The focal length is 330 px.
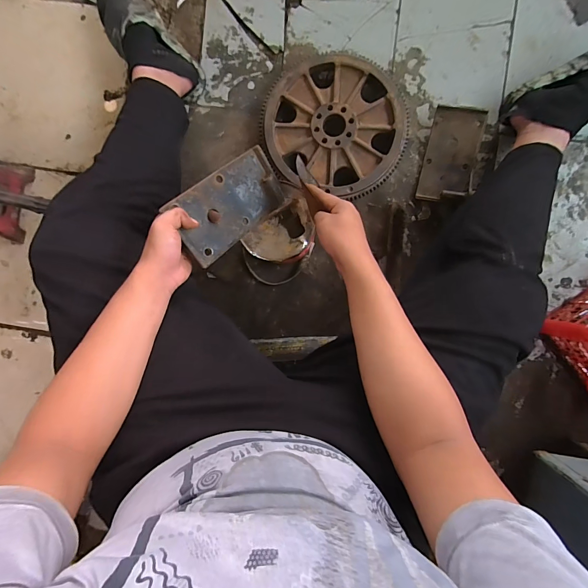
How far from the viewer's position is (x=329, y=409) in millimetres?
458

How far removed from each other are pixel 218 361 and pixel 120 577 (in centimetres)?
28.4

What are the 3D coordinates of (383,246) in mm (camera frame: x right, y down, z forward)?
(205, -109, 755)

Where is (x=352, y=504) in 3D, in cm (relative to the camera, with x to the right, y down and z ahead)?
(5.8, 21.1, 33.1)

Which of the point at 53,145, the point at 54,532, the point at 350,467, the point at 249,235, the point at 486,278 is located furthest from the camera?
the point at 53,145

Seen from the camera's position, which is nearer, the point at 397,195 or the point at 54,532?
the point at 54,532

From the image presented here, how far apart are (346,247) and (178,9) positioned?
71.9 cm

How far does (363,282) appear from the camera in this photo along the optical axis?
0.44 meters

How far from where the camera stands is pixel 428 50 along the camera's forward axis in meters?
0.71

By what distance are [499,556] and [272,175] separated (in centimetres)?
53.4

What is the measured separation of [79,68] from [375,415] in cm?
95.4

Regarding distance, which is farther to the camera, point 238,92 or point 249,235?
point 238,92

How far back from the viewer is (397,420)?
0.40m

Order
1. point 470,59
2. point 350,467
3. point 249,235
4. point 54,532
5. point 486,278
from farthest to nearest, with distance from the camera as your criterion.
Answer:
1. point 470,59
2. point 249,235
3. point 486,278
4. point 350,467
5. point 54,532

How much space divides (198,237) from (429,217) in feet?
1.76

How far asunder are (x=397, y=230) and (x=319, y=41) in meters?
0.45

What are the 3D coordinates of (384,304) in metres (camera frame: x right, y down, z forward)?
(0.118, 0.013, 0.432)

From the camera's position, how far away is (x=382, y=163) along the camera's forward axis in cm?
70.6

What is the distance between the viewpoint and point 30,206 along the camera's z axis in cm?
58.5

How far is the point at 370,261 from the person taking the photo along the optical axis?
450 mm

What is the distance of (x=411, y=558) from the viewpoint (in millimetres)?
265

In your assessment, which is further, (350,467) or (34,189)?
(34,189)

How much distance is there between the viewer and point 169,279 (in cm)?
46.6
